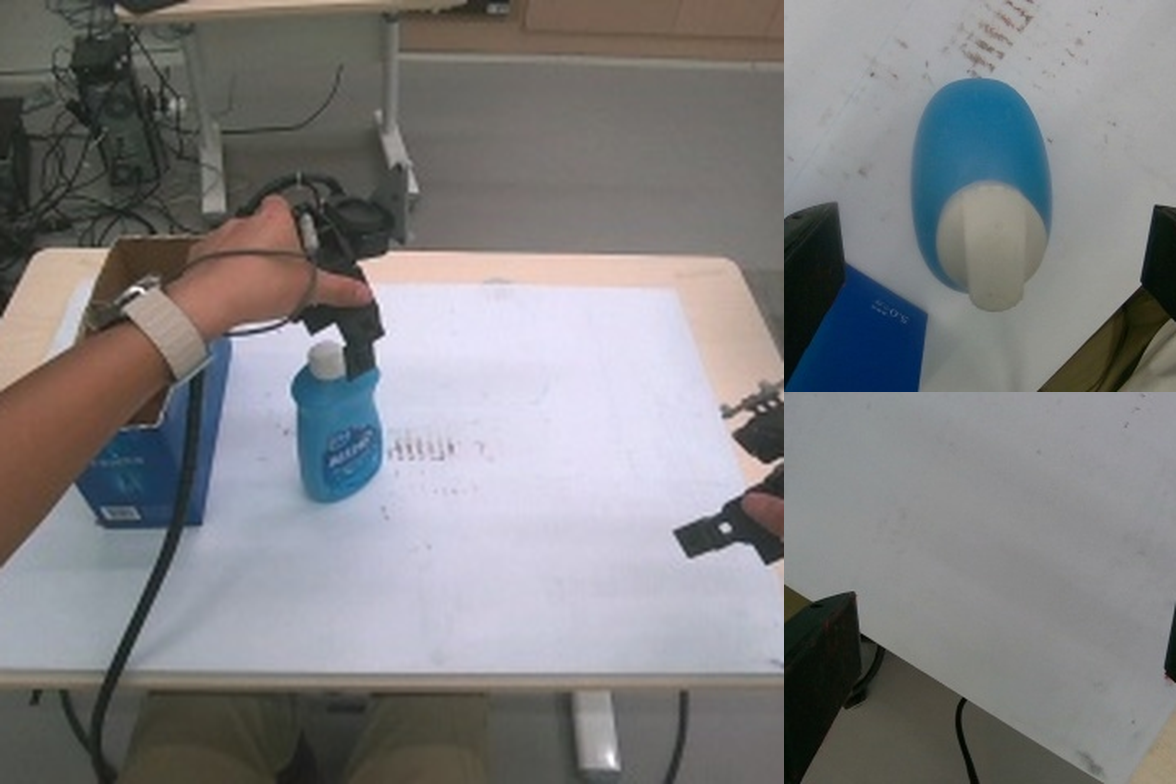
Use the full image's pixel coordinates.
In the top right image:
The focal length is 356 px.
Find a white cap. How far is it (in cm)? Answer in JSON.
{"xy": [992, 245], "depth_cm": 9.7}
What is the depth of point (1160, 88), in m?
0.281
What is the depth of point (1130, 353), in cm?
44.8
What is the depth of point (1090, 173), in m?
0.297
